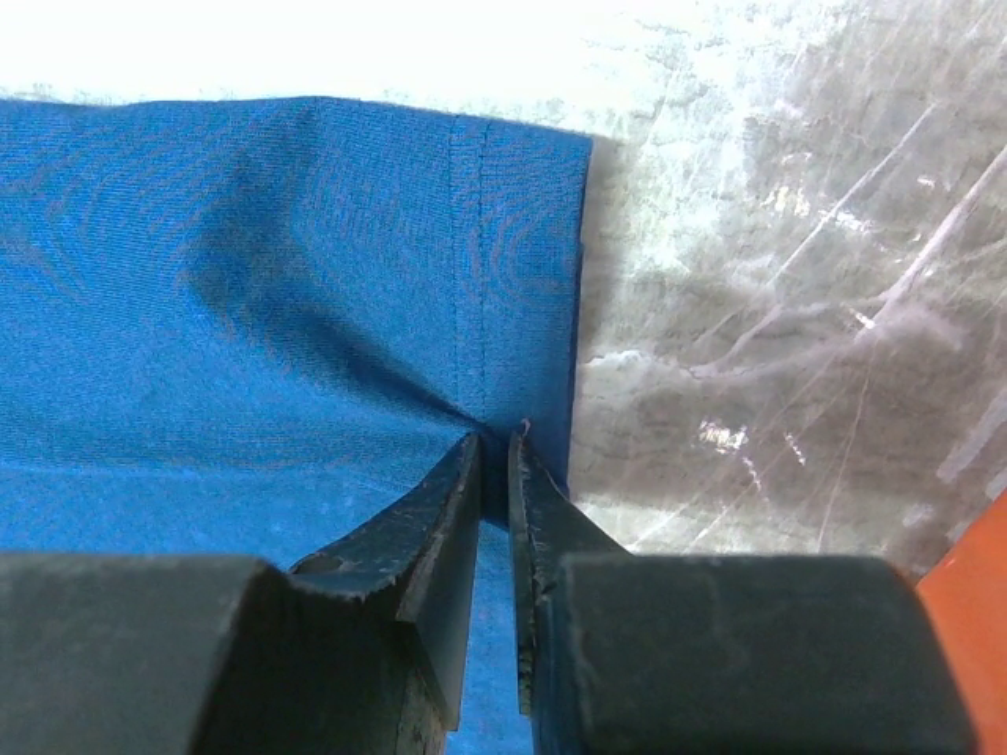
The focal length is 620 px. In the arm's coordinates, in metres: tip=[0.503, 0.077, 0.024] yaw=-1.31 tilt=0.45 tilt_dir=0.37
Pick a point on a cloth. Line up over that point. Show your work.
Cloth: at (271, 299)
Spot straight below the gripper: (495, 440)
Error right in the image ~ -0.051 m
Error up in the image ~ 0.035 m
Image right, in the arm's axes = (cos(yaw), sin(yaw)) = (cos(-1.31), sin(-1.31)) = (0.258, -0.966)
Image up, in the arm's axes = (-sin(yaw), cos(yaw)) = (0.966, 0.258)
Move = error right * image right + error up * image up = -0.051 * (0.258, -0.966) + 0.035 * (0.966, 0.258) = (0.021, 0.058) m
New position = tip + move = (0.503, 0.077) + (0.021, 0.058) = (0.524, 0.135) m
Length of the move = sqrt(0.021**2 + 0.058**2) = 0.062 m
Already lined up (within 0.02 m)? 0.062 >= 0.02, so no
